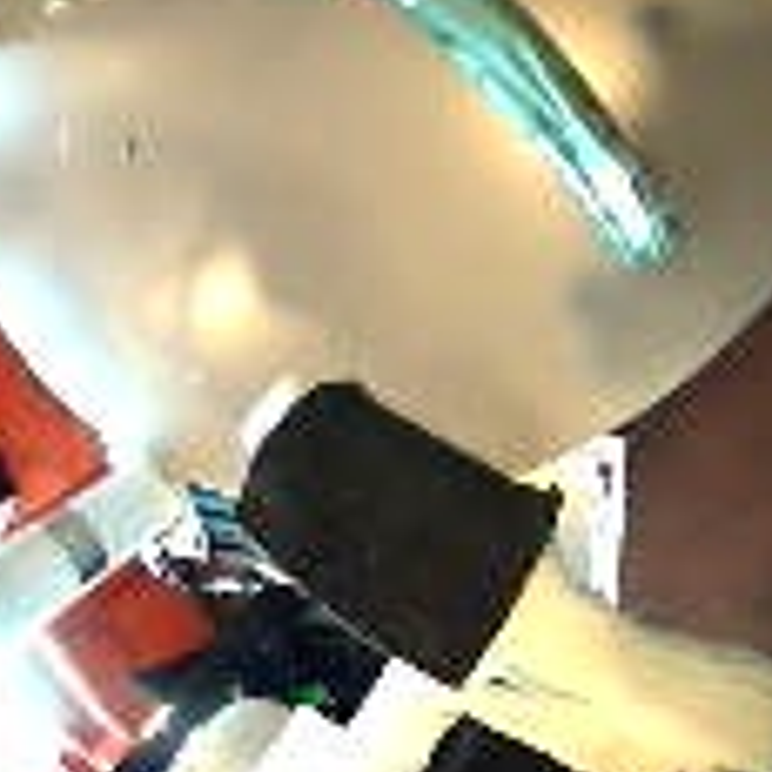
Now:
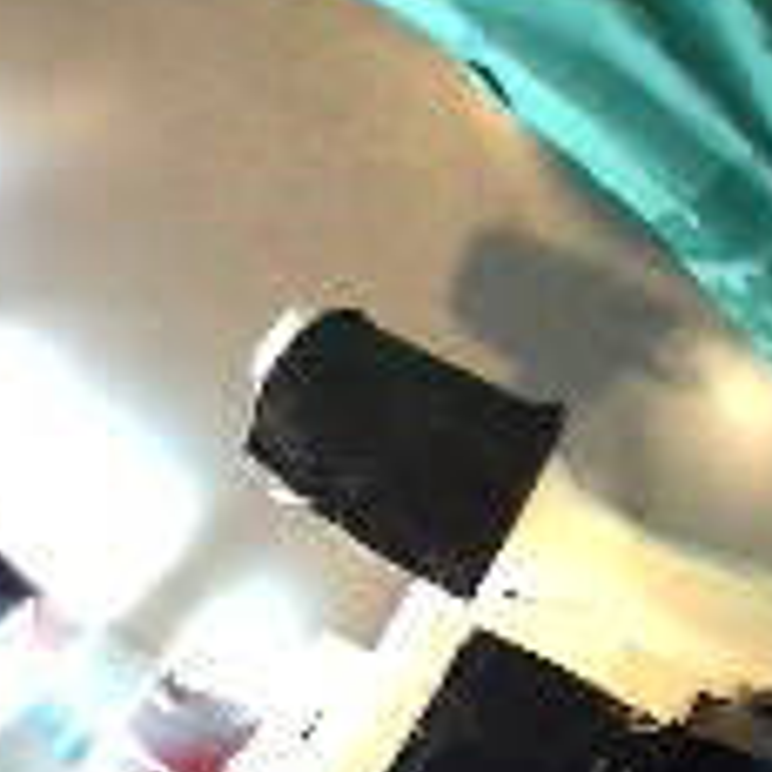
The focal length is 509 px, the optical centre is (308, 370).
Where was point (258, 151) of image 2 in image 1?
[390, 99]
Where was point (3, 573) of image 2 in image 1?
out of view
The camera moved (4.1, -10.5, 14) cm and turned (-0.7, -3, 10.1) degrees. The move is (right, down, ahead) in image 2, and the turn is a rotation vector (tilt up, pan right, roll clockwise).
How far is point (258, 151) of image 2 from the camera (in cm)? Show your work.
Same point in image 1: (390, 99)
Lens distortion: too large to triangulate
Depth by eye ≈ 10.5 cm
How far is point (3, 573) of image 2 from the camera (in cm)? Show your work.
Same point in image 1: out of view, so can't triangulate
Depth by eye ≈ 94.0 cm
